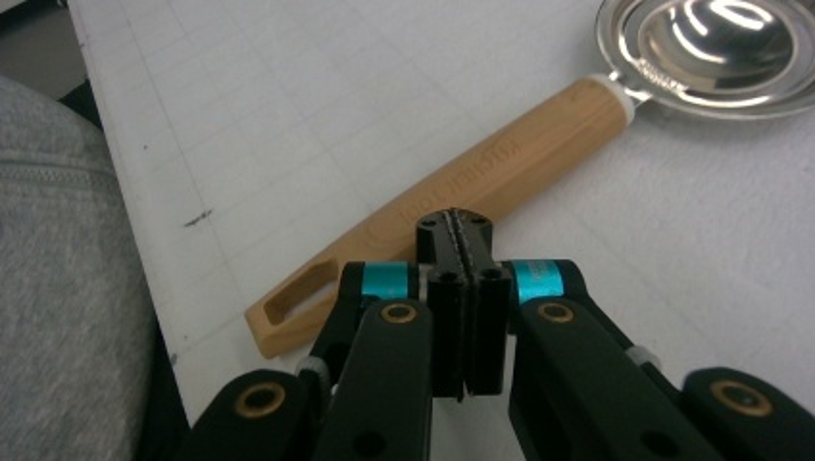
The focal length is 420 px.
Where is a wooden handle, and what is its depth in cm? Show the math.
Location: (519, 160)
Endpoints: (251, 333), (624, 95)
Size in pixels = √((624 − 251)² + (333 − 95)²) = 442 px
True size ≈ 12.6 cm
Distance from the camera = focal length × true size ÷ size in pixels = 420 × 12.6 ÷ 442 = 12.0 cm
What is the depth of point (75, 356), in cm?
20.9
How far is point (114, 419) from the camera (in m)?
0.207
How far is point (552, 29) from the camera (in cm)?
15.9
